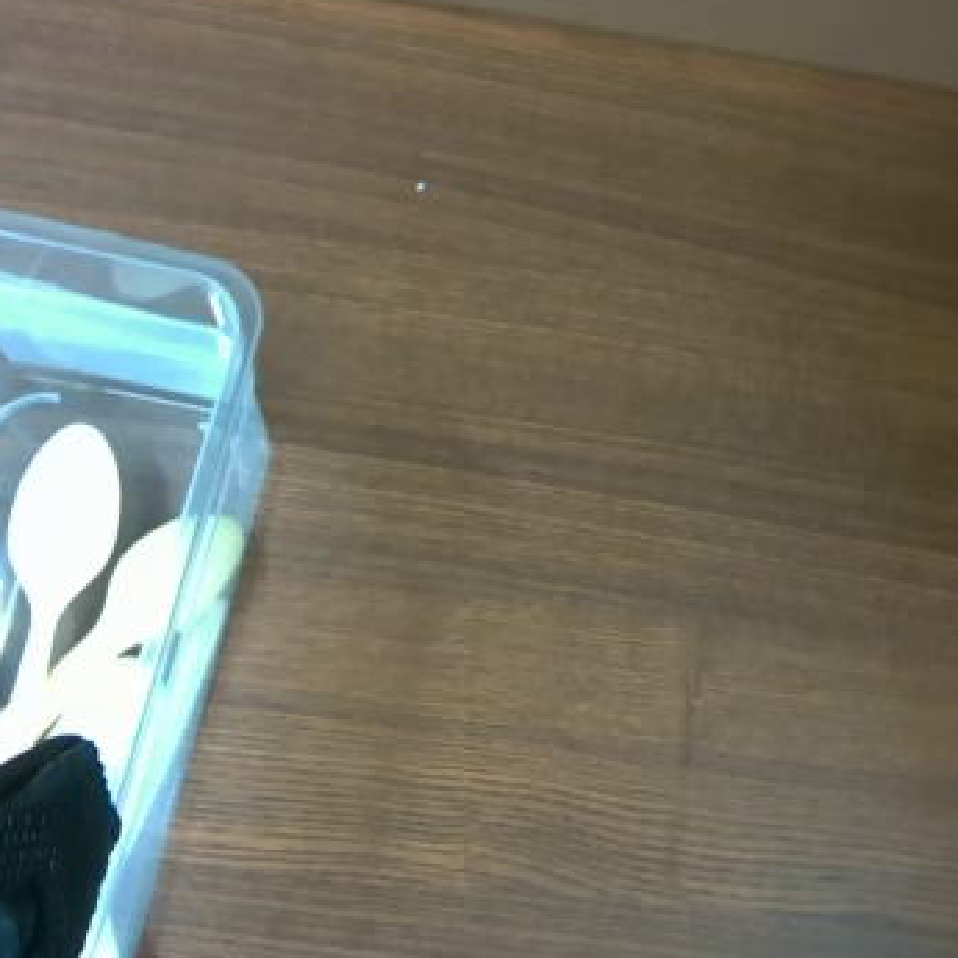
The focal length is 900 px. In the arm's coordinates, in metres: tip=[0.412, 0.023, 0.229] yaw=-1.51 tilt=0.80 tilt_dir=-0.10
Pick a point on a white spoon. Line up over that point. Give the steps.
White spoon: pixel (68, 490)
Spot straight below the gripper: (434, 792)
Gap right in the image: about -0.134 m
Gap up in the image: about 0.098 m
Image right, in the arm's axes = (cos(yaw), sin(yaw)) = (cos(-1.51), sin(-1.51)) = (0.061, -0.998)
Image up, in the arm's axes = (-sin(yaw), cos(yaw)) = (0.998, 0.061)
Move = gap right * image right + gap up * image up = -0.134 * (0.061, -0.998) + 0.098 * (0.998, 0.061) = (0.090, 0.140) m
Goal = tip + move = (0.412, 0.023) + (0.090, 0.140) = (0.502, 0.163) m
Distance to move = sqrt(0.090^2 + 0.140^2) = 0.166 m
Lined up before moving (within 0.02 m)? 0.166 >= 0.02, so no
